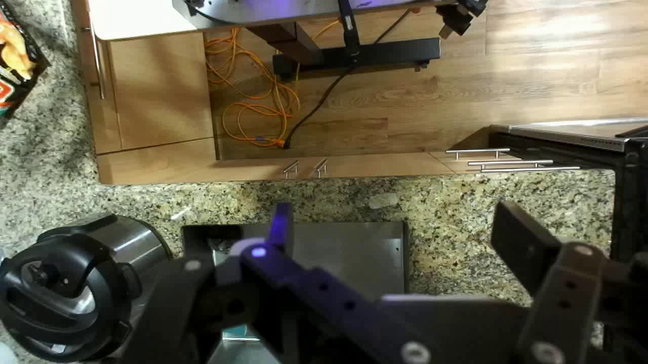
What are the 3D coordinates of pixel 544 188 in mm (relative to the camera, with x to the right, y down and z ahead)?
(426, 12, 725)

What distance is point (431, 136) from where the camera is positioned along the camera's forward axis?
152.7 cm

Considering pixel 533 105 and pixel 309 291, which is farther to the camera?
pixel 533 105

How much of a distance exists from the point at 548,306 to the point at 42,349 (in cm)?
81.5

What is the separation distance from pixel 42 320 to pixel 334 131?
116.7cm

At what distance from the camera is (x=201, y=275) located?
4.07 inches

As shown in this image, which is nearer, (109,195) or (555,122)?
(109,195)

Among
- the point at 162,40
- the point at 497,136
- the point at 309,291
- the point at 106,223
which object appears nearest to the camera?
the point at 309,291

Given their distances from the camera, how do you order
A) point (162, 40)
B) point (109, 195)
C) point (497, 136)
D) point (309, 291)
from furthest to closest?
point (497, 136) > point (162, 40) > point (109, 195) > point (309, 291)

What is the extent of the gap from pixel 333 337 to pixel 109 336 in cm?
72.0

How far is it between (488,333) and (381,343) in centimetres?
3.0

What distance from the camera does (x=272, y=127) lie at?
5.215 ft

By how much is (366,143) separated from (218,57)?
71.8 centimetres

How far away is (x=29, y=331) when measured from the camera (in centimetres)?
61.6

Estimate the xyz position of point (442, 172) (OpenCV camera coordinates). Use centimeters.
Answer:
(24.5, -2.1, 78.2)

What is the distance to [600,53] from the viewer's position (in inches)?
55.74

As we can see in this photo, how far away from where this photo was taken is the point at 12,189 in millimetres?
868

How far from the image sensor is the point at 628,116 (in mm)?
1444

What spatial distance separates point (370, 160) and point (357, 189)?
1.241 ft

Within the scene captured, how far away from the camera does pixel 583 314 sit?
3.28 inches

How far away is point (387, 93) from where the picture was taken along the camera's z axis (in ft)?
4.990

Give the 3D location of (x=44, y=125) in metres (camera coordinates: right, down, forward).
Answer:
(-0.630, -0.129, 0.830)

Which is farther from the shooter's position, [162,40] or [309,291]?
[162,40]
